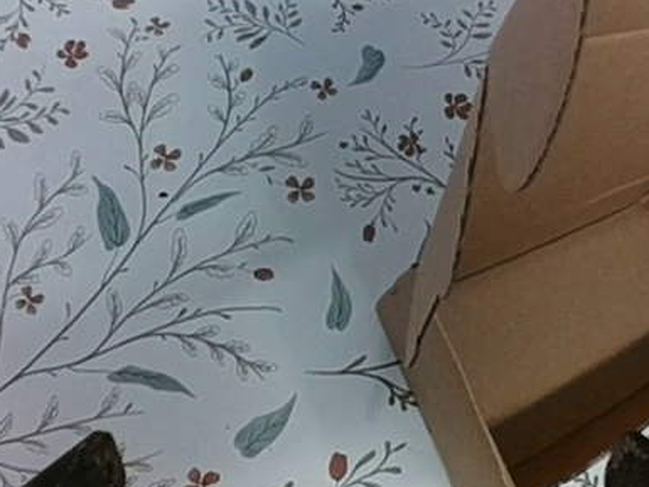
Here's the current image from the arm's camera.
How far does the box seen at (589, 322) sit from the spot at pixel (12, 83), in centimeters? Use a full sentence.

The direct distance between the spot at pixel (12, 83) and the box seen at (589, 322) works out to 30.4cm.

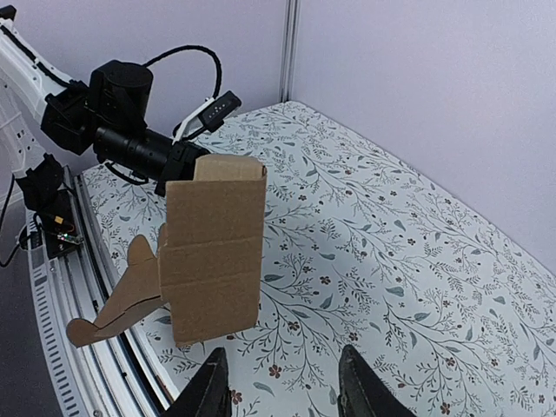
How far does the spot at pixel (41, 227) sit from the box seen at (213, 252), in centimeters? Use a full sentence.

The direct distance between the box seen at (213, 252) and the spot at pixel (41, 227) works out to 51.0cm.

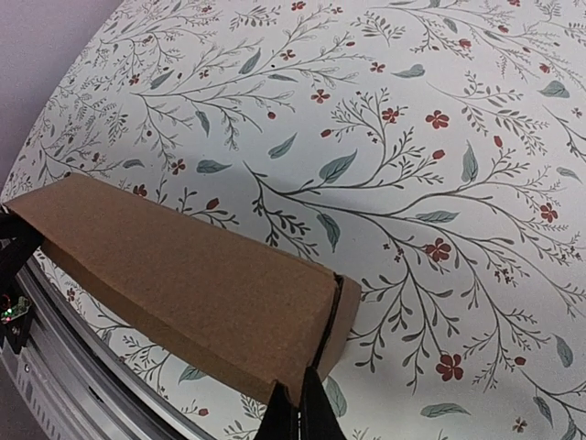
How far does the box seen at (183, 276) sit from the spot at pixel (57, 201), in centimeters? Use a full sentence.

The direct distance between the spot at pixel (57, 201) and the box seen at (183, 276) works out to 9.7cm.

